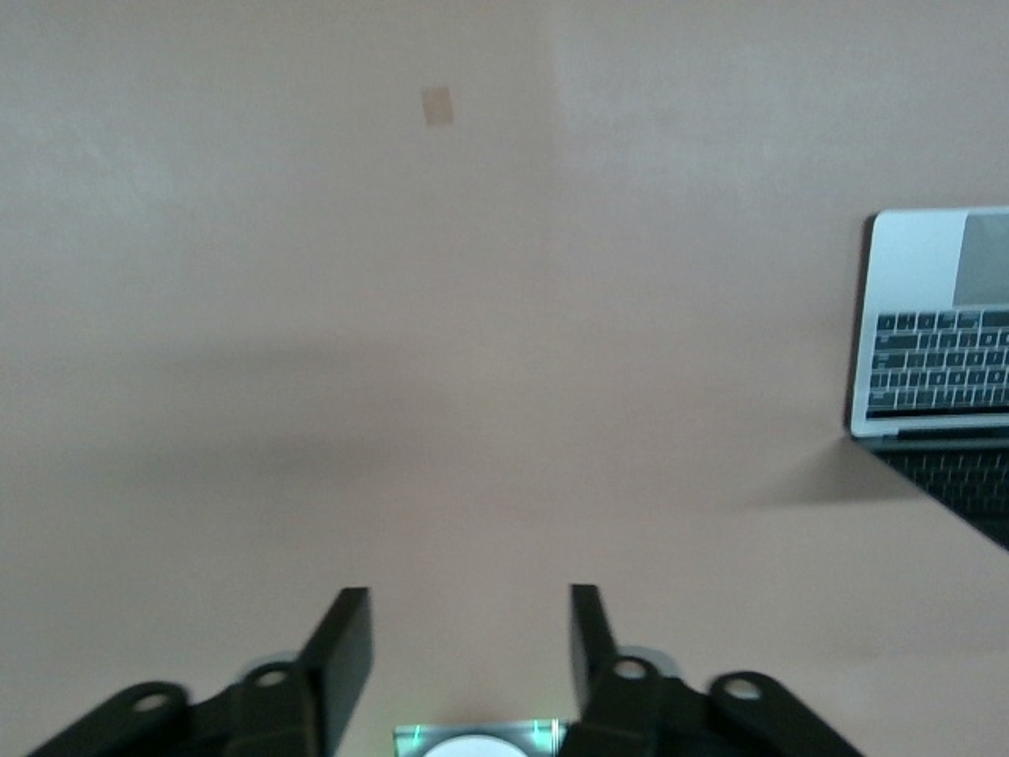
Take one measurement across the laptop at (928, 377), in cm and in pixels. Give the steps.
True span ≈ 24.9 cm
Edge pixels: (928, 210), (928, 492)
Span in pixels = 492 − 210 = 282 px
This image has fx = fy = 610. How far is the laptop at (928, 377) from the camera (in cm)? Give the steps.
Depth = focal length × true span ÷ span in pixels = 610 × 24.9 ÷ 282 = 53.9 cm
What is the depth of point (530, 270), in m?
0.550
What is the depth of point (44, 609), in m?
0.627
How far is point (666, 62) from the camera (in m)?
0.508
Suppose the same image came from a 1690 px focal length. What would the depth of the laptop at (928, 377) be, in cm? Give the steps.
Depth = focal length × true span ÷ span in pixels = 1690 × 24.9 ÷ 282 = 149.2 cm
